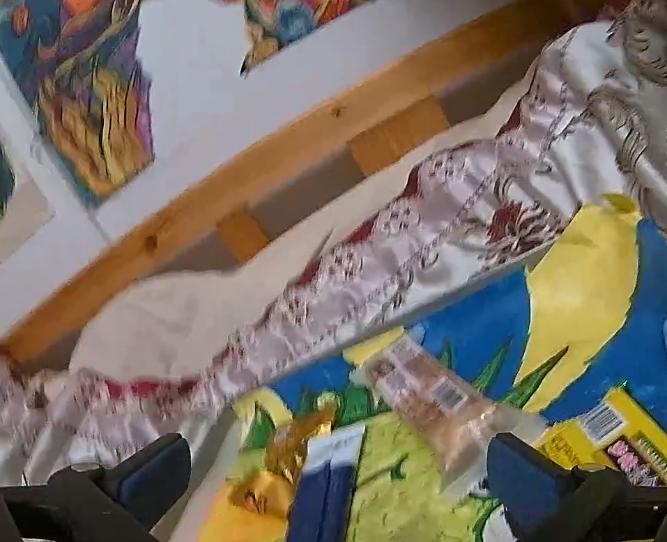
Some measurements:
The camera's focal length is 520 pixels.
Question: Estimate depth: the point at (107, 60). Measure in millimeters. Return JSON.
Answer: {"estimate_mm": 618}

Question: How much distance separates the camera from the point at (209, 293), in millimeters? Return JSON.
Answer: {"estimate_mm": 604}

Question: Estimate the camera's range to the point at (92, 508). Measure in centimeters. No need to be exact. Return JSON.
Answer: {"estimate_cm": 7}

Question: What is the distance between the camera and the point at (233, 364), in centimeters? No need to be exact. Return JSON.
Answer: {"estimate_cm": 53}

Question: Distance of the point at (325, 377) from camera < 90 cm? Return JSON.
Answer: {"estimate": true}

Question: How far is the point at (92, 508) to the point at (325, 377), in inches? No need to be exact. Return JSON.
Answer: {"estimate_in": 13}

